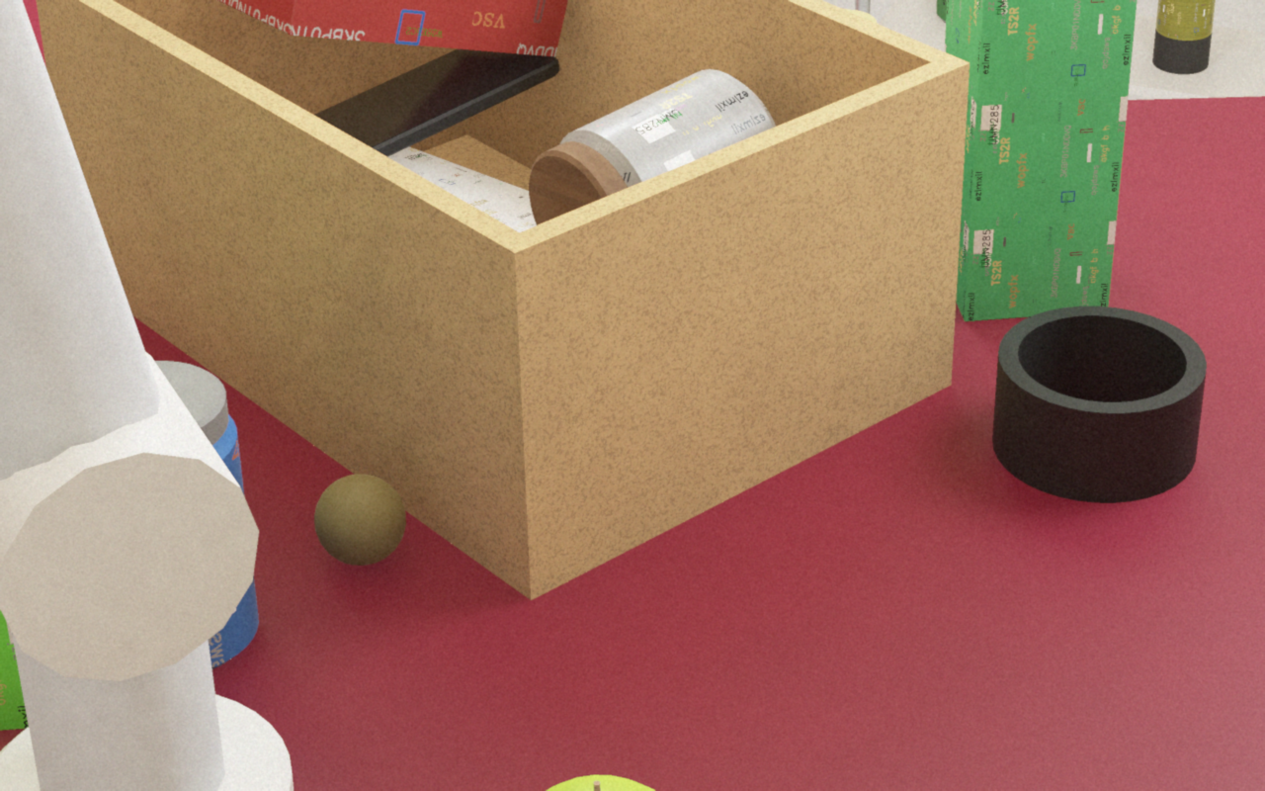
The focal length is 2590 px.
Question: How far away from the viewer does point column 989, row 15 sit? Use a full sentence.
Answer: The picture puts point column 989, row 15 at a depth of 1.21 m.

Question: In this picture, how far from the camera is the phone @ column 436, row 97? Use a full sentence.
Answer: The distance from the camera to the phone @ column 436, row 97 is 1.32 m.

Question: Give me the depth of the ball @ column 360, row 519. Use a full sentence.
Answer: The estimated depth of the ball @ column 360, row 519 from the camera is 1.11 m.

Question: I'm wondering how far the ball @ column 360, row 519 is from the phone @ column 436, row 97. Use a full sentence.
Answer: The distance of the phone @ column 436, row 97 from the ball @ column 360, row 519 is about 0.29 m.

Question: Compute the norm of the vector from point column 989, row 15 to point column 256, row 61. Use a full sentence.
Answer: As the crow flies, point column 989, row 15 to point column 256, row 61 is 0.39 m.

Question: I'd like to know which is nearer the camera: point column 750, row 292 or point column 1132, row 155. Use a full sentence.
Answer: Looking at point column 750, row 292 and point column 1132, row 155, the camera sits closer to point column 750, row 292.

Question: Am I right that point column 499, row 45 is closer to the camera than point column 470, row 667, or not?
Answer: No.

